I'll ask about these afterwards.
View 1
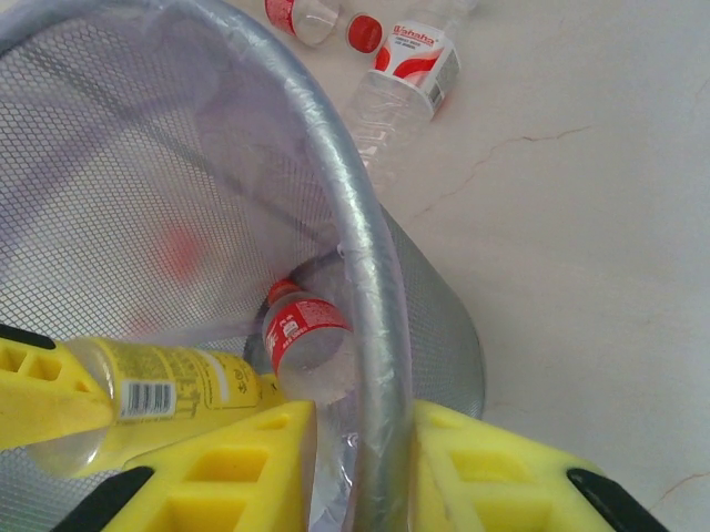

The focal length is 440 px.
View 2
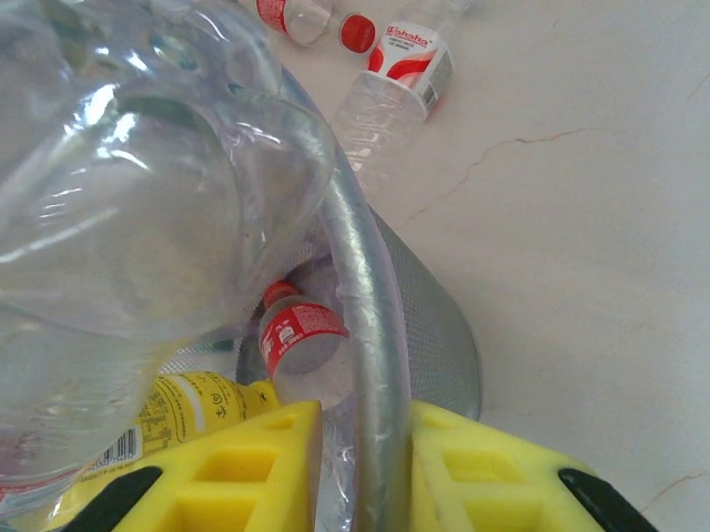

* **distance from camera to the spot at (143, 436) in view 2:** 217 millimetres
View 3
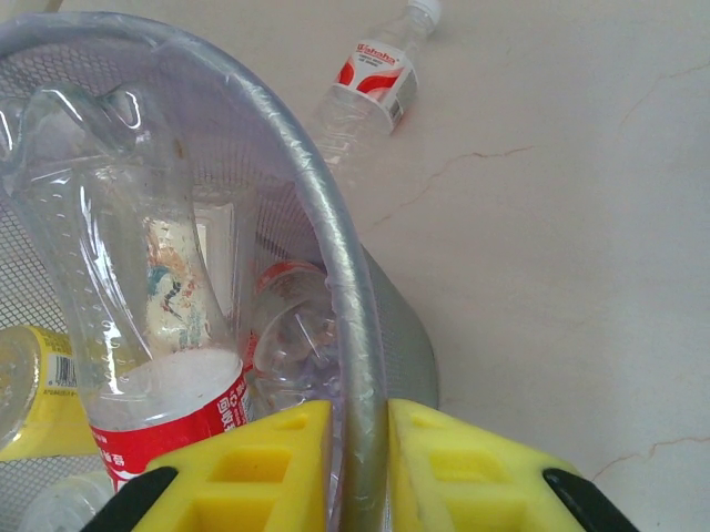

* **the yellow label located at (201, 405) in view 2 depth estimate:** 244 millimetres
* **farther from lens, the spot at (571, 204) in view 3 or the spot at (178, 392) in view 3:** the spot at (571, 204) in view 3
